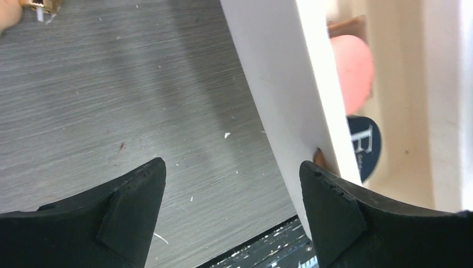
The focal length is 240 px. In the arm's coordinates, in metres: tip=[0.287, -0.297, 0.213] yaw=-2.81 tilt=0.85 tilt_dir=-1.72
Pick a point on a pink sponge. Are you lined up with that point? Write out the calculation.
Pink sponge: pixel (353, 57)
Where the gripper would land if it went straight down: (166, 131)
Offset right in the picture ≈ 0.084 m
Offset up in the picture ≈ 0.067 m
Picture right, in the arm's axes = (cos(yaw), sin(yaw)) = (cos(-2.81), sin(-2.81)) = (-0.946, -0.326)
Picture up, in the arm's axes = (-sin(yaw), cos(yaw)) = (0.326, -0.946)
Move = offset right × picture right + offset up × picture up = 0.084 × (-0.946, -0.326) + 0.067 × (0.326, -0.946) = (-0.058, -0.091) m
New position = tip + move = (0.287, -0.297) + (-0.058, -0.091) = (0.229, -0.388) m
Length of the move = √((-0.058)² + (-0.091)²) = 0.108 m
Lined up (within 0.02 m)? 0.108 ≥ 0.02, so no
